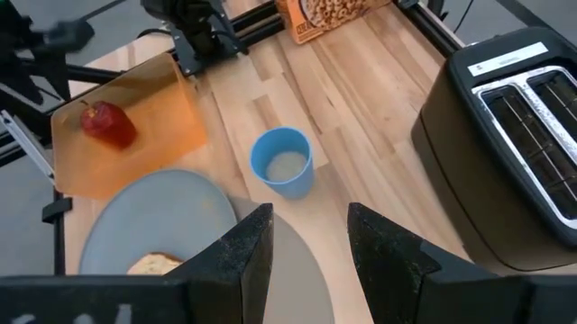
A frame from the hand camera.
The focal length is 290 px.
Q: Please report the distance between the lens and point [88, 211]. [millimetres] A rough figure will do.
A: Estimated at 516 millimetres.
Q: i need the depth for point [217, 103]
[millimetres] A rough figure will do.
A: It's about 550 millimetres away.
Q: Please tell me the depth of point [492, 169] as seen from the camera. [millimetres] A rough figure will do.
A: About 269 millimetres.
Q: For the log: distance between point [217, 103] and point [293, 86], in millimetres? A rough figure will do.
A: Roughly 147 millimetres in a straight line.
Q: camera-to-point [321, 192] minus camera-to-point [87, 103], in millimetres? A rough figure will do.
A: That's about -107 millimetres.
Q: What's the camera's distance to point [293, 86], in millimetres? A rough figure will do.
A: The camera is 530 millimetres from point [293, 86].
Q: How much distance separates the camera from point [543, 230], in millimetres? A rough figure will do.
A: 235 millimetres.
